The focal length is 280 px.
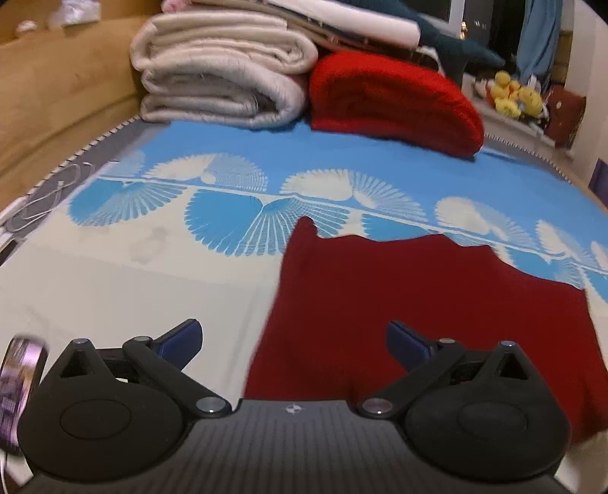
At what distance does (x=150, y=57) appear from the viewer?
2.267 ft

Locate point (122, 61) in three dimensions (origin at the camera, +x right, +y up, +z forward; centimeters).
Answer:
(-57.3, 63.5, 64.3)

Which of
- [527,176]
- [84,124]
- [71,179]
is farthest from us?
[527,176]

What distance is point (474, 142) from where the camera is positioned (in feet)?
2.35

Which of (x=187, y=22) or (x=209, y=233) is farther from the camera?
(x=187, y=22)

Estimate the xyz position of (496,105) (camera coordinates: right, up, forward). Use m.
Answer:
(1.037, 0.765, 1.039)

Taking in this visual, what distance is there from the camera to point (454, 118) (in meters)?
0.67

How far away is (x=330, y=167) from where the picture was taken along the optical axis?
0.60 m

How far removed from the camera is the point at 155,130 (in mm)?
729

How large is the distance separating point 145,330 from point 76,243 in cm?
23.5

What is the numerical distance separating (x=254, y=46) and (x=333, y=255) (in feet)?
2.29

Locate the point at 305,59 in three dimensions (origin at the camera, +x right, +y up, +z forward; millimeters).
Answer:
(28, 559, 676)

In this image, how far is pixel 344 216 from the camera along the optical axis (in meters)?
0.46

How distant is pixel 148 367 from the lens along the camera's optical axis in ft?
0.24

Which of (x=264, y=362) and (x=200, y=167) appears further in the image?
(x=200, y=167)

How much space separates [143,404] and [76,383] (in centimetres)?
2.3

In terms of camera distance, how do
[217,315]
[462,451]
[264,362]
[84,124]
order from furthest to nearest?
[84,124], [217,315], [264,362], [462,451]

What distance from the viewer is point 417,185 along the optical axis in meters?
0.58

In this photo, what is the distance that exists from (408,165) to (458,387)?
0.70 m

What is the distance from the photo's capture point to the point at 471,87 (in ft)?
5.01

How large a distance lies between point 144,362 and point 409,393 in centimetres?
7.8

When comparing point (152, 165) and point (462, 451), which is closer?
point (462, 451)

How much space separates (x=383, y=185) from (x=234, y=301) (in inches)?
15.91
